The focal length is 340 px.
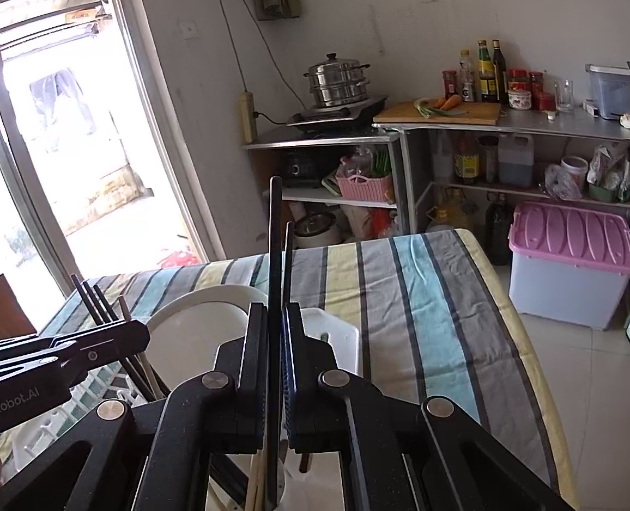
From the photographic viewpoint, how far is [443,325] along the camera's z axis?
1.131 feet

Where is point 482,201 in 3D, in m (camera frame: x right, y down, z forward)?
(0.761, -0.228, 1.369)

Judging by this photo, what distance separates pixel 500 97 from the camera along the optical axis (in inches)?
42.99

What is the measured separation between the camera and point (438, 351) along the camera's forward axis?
318 millimetres

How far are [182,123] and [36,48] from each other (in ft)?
7.464

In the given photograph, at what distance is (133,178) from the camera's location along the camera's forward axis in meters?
3.258

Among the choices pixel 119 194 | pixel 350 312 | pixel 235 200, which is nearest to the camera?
pixel 350 312

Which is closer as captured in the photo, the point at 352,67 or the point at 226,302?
the point at 226,302

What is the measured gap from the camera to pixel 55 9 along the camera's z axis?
160.7 cm

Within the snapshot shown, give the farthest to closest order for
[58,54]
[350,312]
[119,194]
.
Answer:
1. [119,194]
2. [58,54]
3. [350,312]

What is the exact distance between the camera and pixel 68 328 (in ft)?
1.502

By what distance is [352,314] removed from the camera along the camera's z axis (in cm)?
39.4

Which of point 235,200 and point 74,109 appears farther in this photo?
point 74,109

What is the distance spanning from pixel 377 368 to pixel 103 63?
10.970 feet

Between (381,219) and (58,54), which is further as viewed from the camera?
(58,54)

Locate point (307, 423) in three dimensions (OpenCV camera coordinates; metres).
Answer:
(-0.001, 0.039, 0.071)

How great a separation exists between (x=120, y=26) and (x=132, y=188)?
2.557m

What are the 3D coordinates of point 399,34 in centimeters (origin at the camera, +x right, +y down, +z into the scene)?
(41.2, -97.0, 122.9)

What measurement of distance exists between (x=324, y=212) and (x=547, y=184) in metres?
1.070

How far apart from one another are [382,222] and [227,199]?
715mm

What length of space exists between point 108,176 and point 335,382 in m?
3.630

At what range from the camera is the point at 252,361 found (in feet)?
0.291

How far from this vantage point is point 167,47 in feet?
3.437
